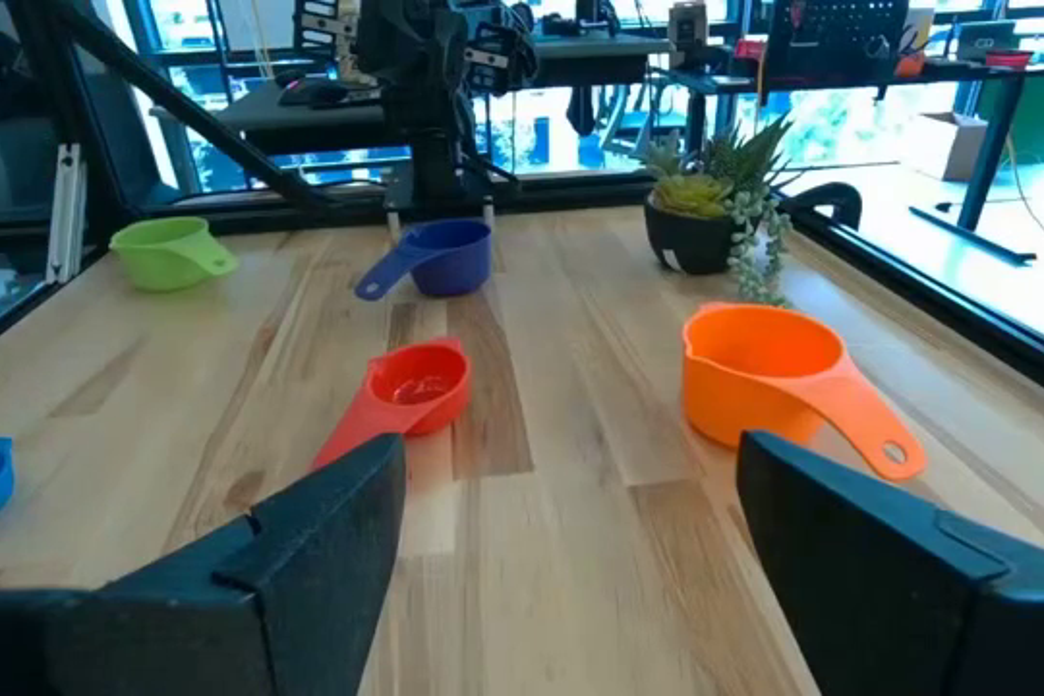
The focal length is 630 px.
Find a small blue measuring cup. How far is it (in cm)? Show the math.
Pixel: (439, 252)
Endpoints: (382, 260), (490, 256)
Size in pixels = √((490 − 382)² + (260 − 256)²) = 108 px
Actual size ≈ 8.9 cm
Depth = focal length × actual size / size in pixels = 630 × 8.9 / 108 = 51.9 cm
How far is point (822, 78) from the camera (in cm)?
228.2
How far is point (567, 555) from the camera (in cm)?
28.3
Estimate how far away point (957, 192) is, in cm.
337.2
